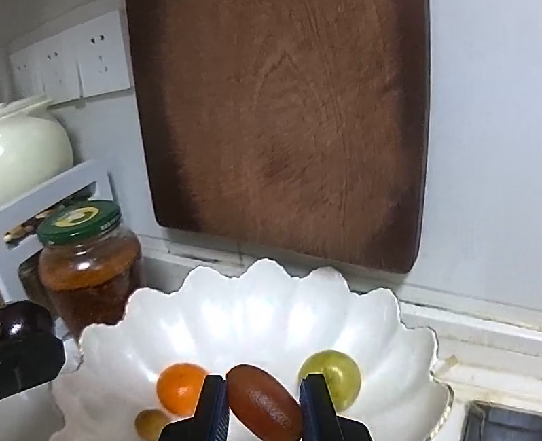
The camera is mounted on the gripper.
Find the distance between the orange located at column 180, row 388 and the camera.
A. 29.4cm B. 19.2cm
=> A. 29.4cm
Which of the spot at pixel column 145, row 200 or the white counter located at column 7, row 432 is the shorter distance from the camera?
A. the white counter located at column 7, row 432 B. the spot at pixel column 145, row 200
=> A. the white counter located at column 7, row 432
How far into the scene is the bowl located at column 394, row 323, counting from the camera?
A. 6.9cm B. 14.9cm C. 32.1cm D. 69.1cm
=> C. 32.1cm
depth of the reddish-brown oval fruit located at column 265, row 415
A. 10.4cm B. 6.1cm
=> A. 10.4cm
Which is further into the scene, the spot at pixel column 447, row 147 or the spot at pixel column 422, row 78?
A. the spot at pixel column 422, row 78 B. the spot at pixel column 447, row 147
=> B. the spot at pixel column 447, row 147
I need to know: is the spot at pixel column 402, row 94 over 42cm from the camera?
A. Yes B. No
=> B. No
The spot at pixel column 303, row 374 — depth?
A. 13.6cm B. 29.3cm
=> B. 29.3cm
